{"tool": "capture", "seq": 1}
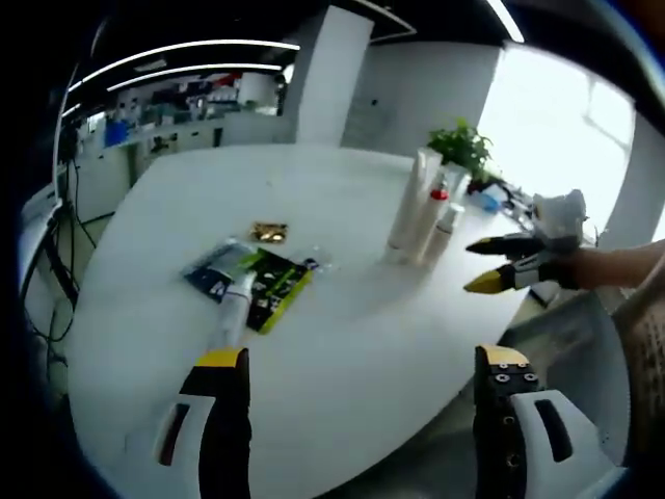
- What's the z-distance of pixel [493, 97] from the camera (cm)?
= 158.4
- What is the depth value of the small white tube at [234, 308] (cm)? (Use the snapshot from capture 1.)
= 19.0
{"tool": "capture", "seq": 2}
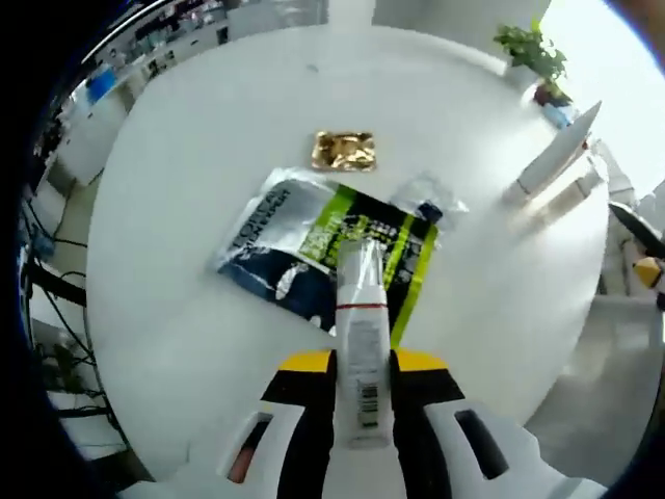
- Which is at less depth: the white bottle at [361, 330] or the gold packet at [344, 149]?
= white bottle
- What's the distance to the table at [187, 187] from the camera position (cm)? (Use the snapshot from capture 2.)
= 17.3
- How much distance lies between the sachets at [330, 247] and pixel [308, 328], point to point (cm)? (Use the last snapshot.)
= 6.2
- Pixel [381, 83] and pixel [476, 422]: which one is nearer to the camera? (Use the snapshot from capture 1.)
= pixel [476, 422]
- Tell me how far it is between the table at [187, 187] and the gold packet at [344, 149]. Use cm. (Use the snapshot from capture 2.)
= 17.1
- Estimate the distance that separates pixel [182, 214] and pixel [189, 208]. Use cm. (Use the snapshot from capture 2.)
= 1.0
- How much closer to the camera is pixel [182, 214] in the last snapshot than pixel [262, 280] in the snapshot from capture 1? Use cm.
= 10.3
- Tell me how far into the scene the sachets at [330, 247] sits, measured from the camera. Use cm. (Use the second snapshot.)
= 16.5
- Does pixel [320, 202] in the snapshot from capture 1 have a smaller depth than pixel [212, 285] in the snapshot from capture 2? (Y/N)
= N
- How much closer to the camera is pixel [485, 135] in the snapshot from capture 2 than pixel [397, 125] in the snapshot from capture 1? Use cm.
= 234.3
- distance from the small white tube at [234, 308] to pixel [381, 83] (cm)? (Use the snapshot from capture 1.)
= 346.8
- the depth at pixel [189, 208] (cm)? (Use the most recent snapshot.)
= 16.5
